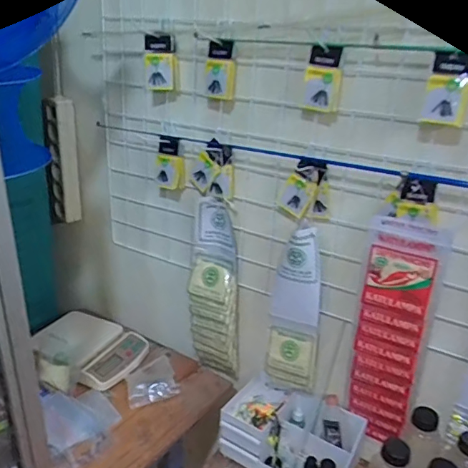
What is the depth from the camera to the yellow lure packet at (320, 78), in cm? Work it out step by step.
Edge pixels: (326, 45), (321, 112)
Physical span across the line of sight ~ 10.2 cm
Span in the image = sqrt((326 - 321)**2 + (112 - 45)**2) = 67 px
Focal length ~ 480 px
Distance = focal length * physical span / span in the image = 480 * 10.2 / 67 = 73.1 cm
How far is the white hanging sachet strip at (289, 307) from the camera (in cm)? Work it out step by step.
Edge pixels: (303, 224), (291, 388)
Physical span across the line of sight ~ 29.7 cm
Span in the image = sqrt((303 - 291)**2 + (388 - 224)**2) = 164 px
Distance = focal length * physical span / span in the image = 480 * 29.7 / 164 = 86.9 cm
